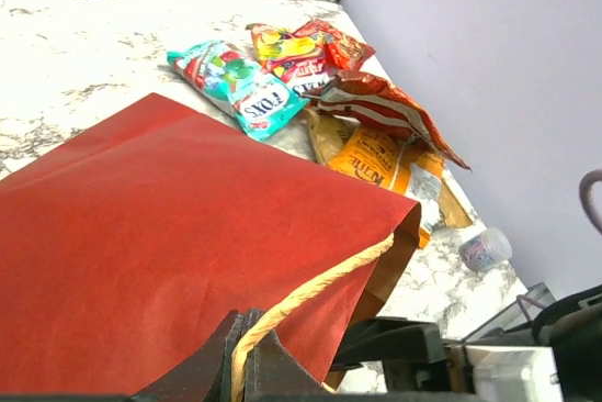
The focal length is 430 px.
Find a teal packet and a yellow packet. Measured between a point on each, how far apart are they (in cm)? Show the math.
Teal packet: at (248, 93), depth ≈ 58.0 cm
Yellow packet: at (399, 166), depth ≈ 61.3 cm
Difference across the image ≈ 23.3 cm
Depth difference = 61.3 - 58.0 = 3.3 cm
Total distance = sqrt(difference across the image^2 + depth difference^2) = sqrt(23.3^2 + 3.3^2) = 23.5 cm
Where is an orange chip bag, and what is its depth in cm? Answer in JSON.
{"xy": [365, 97], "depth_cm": 53.7}
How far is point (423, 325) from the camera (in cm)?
24.7
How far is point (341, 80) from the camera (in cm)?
51.2
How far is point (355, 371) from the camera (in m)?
0.503
